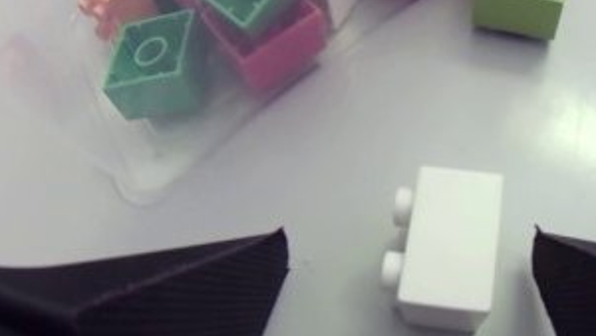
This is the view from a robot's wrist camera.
**What depth would a depth sensor at the camera report for the white brick at pixel <451, 247>, in cm?**
8.3

**Camera-to-point <493, 239> range, in cm?**
8.2

**What's the spatial distance between point <507, 84> and the white brick at pixel <451, 247>, in cm?**
8.1

**Could you estimate how far point <541, 199> is from the camera, in cm?**
11.7

**Camera distance of point <175, 315>, in cm?**
7.0

**Give me the range from the camera to point <553, 219>. Use cm.**
11.3

**the camera and point <227, 130> more than 7 cm apart?**
yes

